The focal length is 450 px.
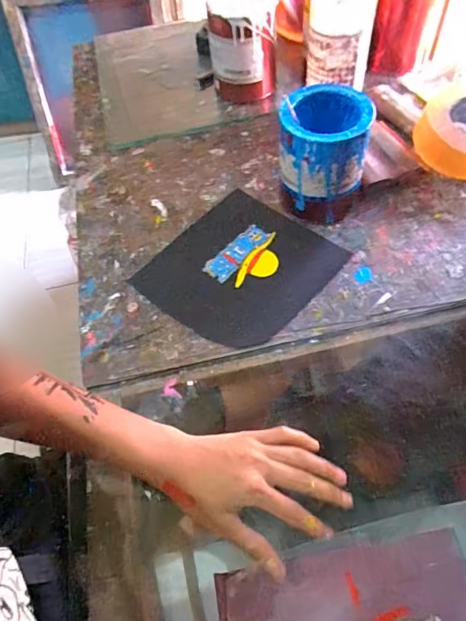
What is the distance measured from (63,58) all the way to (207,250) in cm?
114.0

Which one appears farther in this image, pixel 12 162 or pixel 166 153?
pixel 12 162

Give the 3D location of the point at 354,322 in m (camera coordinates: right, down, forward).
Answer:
(0.145, 0.014, 0.533)

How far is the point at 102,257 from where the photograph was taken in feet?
1.995

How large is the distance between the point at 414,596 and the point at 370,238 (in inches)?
15.81

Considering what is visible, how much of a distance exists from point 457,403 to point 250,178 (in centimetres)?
41.7

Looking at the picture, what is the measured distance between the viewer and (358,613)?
1.238 feet

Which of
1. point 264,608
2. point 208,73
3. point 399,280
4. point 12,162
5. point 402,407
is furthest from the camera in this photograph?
point 12,162

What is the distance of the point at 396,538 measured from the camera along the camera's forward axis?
40.1 cm

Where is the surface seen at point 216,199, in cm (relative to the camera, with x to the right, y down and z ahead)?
(-2.4, -16.2, 65.6)

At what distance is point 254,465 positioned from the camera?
392 mm

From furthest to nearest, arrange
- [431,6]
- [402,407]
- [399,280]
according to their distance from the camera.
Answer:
[431,6] → [399,280] → [402,407]

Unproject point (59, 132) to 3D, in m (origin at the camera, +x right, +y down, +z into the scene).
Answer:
(-0.569, -0.585, 1.465)

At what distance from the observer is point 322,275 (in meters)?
0.569

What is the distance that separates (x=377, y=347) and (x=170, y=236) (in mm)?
309

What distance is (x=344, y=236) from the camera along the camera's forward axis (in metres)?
0.598

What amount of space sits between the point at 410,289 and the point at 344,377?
144mm

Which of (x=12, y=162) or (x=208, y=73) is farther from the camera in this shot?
(x=12, y=162)

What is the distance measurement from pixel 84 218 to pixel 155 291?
182 mm

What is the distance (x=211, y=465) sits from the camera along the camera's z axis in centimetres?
39.6

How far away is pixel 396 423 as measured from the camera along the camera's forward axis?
46.9cm

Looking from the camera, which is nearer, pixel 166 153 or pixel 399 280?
pixel 399 280

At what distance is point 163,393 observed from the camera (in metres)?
0.501
